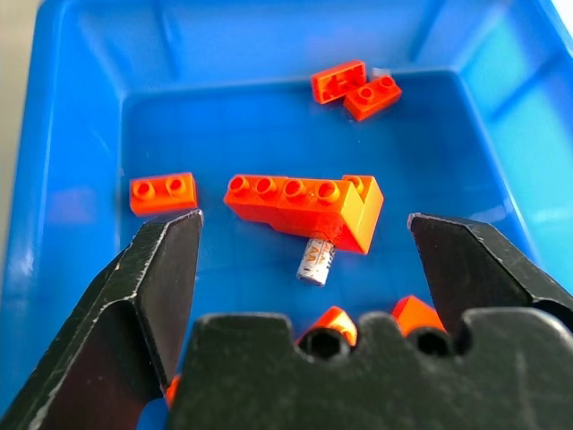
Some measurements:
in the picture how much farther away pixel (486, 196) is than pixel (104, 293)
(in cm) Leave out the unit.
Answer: 12.9
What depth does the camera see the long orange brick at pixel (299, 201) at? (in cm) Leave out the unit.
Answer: 14.9
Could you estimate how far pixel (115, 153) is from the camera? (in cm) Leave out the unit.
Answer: 18.1
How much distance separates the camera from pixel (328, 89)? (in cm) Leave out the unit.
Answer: 20.3
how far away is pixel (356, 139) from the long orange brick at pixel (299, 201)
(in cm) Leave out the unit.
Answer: 6.9
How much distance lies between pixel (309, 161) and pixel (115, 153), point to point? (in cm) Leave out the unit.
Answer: 10.1
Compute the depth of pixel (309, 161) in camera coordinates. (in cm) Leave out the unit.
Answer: 19.0
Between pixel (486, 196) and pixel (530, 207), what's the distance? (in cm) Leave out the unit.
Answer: 2.1
